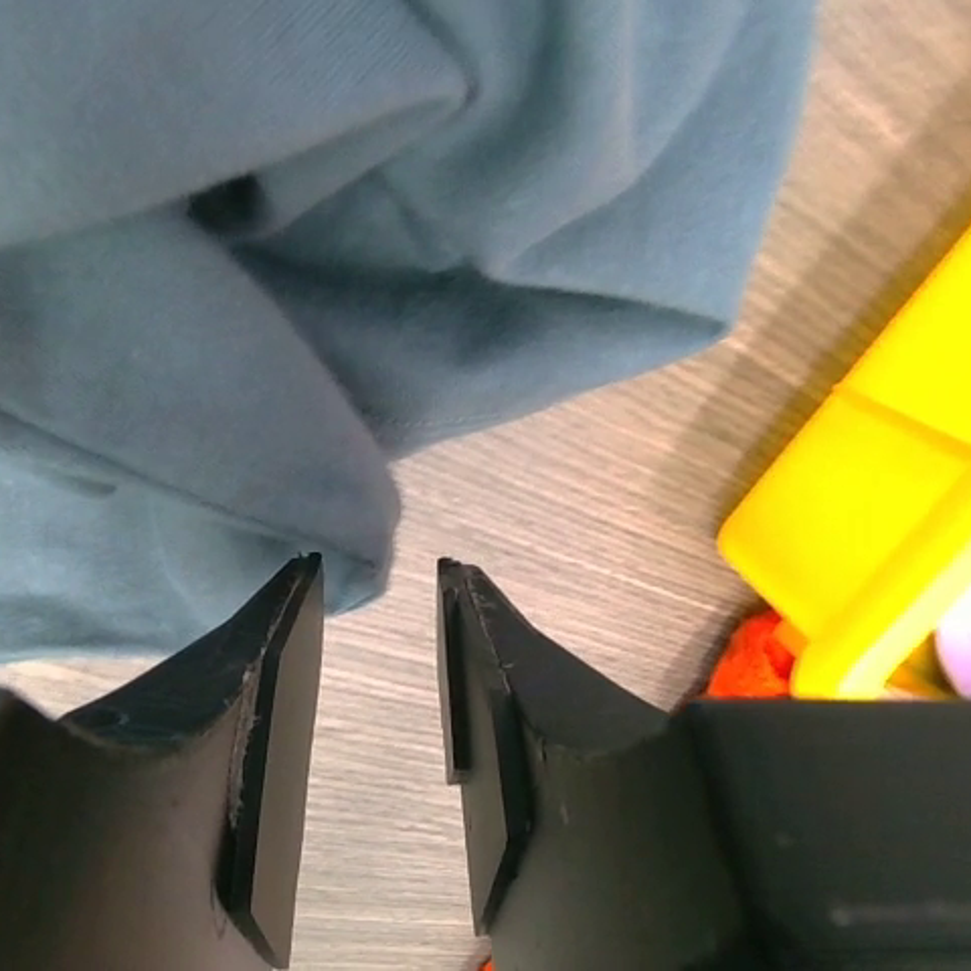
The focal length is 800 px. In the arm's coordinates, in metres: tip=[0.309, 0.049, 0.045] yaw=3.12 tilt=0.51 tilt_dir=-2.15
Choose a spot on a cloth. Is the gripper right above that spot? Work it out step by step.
Cloth: pixel (118, 282)
Spot straight below the gripper: (373, 563)
Offset right in the picture ≈ -0.038 m
Offset up in the picture ≈ 0.062 m
Picture right, in the arm's axes = (cos(yaw), sin(yaw)) = (cos(3.12), sin(3.12)) = (-1.000, 0.022)
Picture up, in the arm's axes = (-sin(yaw), cos(yaw)) = (-0.022, -1.000)
Move = offset right × picture right + offset up × picture up = -0.038 × (-1.000, 0.022) + 0.062 × (-0.022, -1.000) = (0.037, -0.063) m
New position = tip + move = (0.309, 0.049) + (0.037, -0.063) = (0.346, -0.014) m
Distance to move = √(0.037² + (-0.063)²) = 0.073 m
Lined up (within 0.02 m)? 0.073 ≥ 0.02, so no
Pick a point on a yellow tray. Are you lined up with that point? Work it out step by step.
Yellow tray: pixel (909, 480)
Spot straight below the gripper: (373, 563)
Offset right in the picture ≈ 0.114 m
Offset up in the picture ≈ 0.011 m
Picture right, in the arm's axes = (cos(yaw), sin(yaw)) = (cos(3.12), sin(3.12)) = (-1.000, 0.022)
Picture up, in the arm's axes = (-sin(yaw), cos(yaw)) = (-0.022, -1.000)
Move = offset right × picture right + offset up × picture up = 0.114 × (-1.000, 0.022) + 0.011 × (-0.022, -1.000) = (-0.114, -0.008) m
New position = tip + move = (0.309, 0.049) + (-0.114, -0.008) = (0.195, 0.041) m
Distance to move = √((-0.114)² + (-0.008)²) = 0.114 m
Lined up (within 0.02 m)? 0.114 ≥ 0.02, so no
